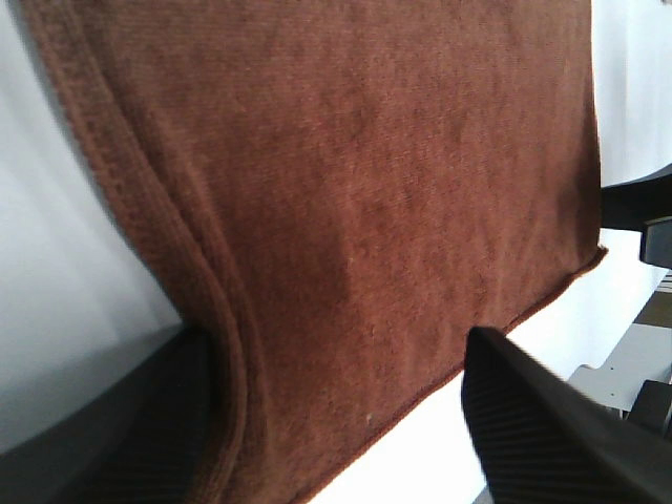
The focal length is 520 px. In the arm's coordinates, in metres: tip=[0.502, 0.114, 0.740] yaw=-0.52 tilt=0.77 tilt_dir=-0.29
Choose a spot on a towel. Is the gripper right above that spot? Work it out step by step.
Towel: at (368, 210)
Spot straight below the gripper: (285, 341)
Error right in the picture ≈ 0.035 m
Error up in the picture ≈ 0.030 m
Picture right, in the arm's axes = (cos(yaw), sin(yaw)) = (cos(-0.52), sin(-0.52)) = (0.868, -0.497)
Picture up, in the arm's axes = (-sin(yaw), cos(yaw)) = (0.497, 0.868)
Move = error right × picture right + error up × picture up = 0.035 × (0.868, -0.497) + 0.030 × (0.497, 0.868) = (0.045, 0.009) m
Goal = tip + move = (0.502, 0.114) + (0.045, 0.009) = (0.547, 0.123) m
Length of the move = √(0.045² + 0.009²) = 0.046 m
Lined up (within 0.02 m)? 0.046 ≥ 0.02, so no
